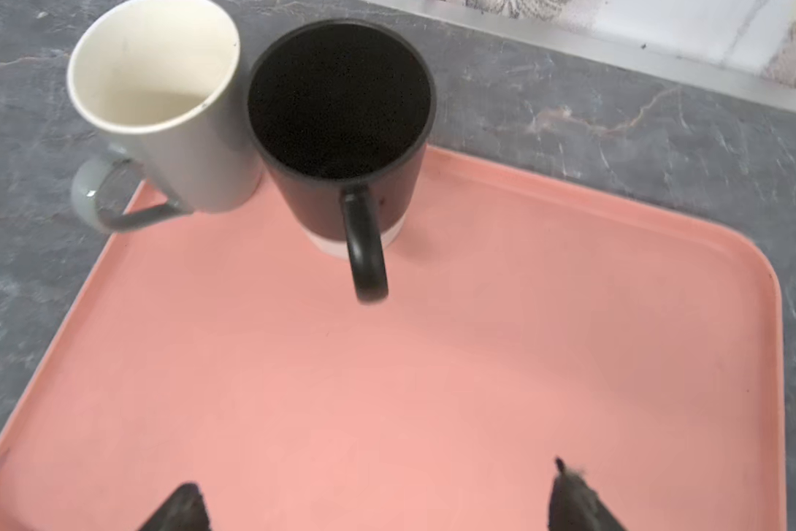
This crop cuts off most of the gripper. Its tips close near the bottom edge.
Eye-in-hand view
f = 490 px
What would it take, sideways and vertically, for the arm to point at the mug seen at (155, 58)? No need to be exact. 11 cm left; 5 cm up
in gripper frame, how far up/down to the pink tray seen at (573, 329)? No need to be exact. 9 cm down
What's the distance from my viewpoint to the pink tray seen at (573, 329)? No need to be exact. approximately 28 cm
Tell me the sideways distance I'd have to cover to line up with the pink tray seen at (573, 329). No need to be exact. 11 cm right
